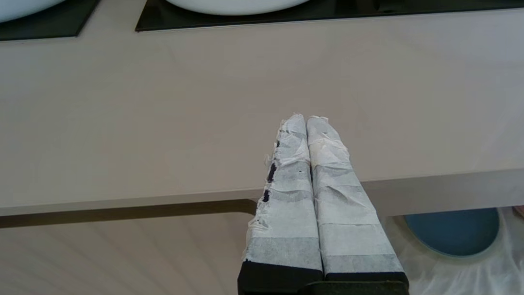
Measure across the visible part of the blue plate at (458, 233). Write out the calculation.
Physical size: about 16.5 cm
Edge pixels: (416, 237), (498, 230)
Size in pixels = sqrt((498 - 416)^2 + (237 - 230)^2) = 82 px
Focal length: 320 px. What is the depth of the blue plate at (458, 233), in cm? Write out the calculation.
Depth = focal length * physical size / size in pixels = 320 * 16.5 / 82 = 64.4 cm
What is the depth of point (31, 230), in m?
0.285
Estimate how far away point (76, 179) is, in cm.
28.2
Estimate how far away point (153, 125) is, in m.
0.322
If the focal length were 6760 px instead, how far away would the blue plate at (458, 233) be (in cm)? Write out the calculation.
Depth = focal length * physical size / size in pixels = 6760 * 16.5 / 82 = 1360.2 cm
